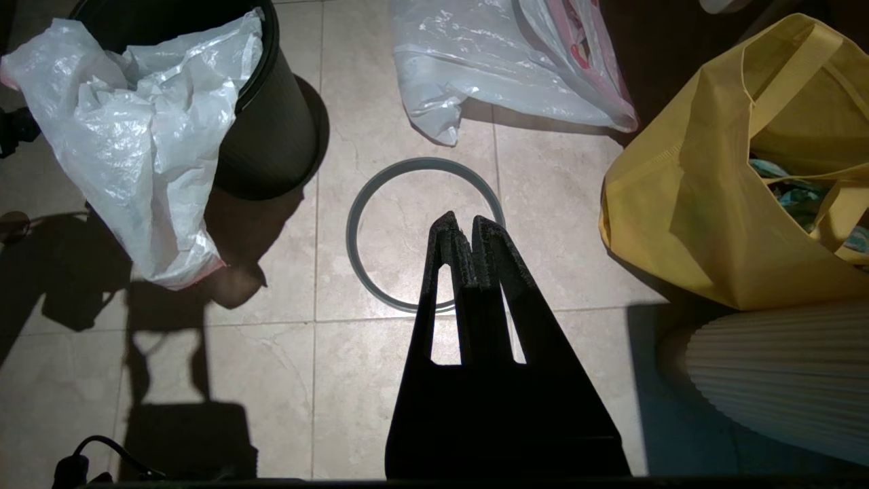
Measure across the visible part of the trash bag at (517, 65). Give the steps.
Physical size ≈ 34.3 cm
Opposite edges: (397, 74), (615, 58)
Apparent size = √((615 − 397)² + (74 − 58)²) = 219 px
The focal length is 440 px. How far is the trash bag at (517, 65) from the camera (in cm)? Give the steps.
Distance from the camera = focal length × physical size ÷ apparent size = 440 × 34.3 ÷ 219 = 68.9 cm
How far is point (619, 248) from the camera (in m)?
0.65
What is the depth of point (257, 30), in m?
0.54
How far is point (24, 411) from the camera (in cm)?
64.8
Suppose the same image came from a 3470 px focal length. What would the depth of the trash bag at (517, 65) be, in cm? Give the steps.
Distance from the camera = focal length × physical size ÷ apparent size = 3470 × 34.3 ÷ 219 = 543.5 cm
